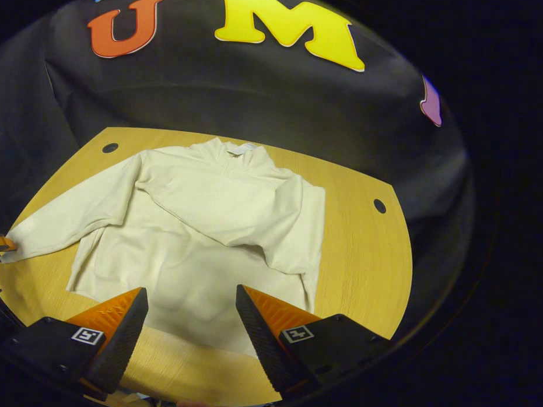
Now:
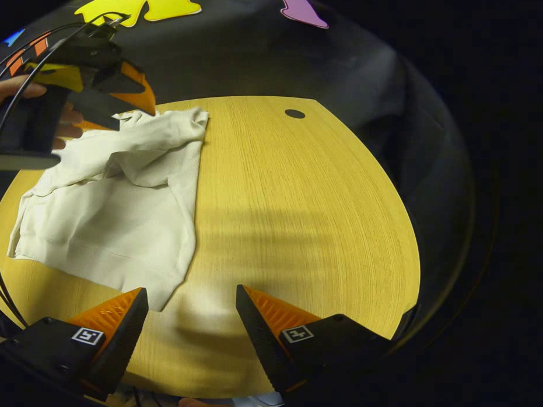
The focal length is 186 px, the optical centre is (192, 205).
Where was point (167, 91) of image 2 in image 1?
[279, 134]
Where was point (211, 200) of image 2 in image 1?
[322, 292]
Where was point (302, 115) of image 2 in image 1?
[383, 206]
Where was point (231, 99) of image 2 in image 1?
[334, 166]
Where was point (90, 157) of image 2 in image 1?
[197, 197]
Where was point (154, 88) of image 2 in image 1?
[270, 125]
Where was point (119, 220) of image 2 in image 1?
hidden
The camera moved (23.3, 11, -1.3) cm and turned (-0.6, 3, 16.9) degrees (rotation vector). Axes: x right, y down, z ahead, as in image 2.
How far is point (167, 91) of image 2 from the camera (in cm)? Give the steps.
In image 1: (279, 134)
Lens distortion: too large to triangulate
Depth ≈ 48.1 cm
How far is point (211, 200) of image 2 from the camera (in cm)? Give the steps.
In image 1: (322, 292)
Lens distortion: too large to triangulate
Depth ≈ 26.7 cm
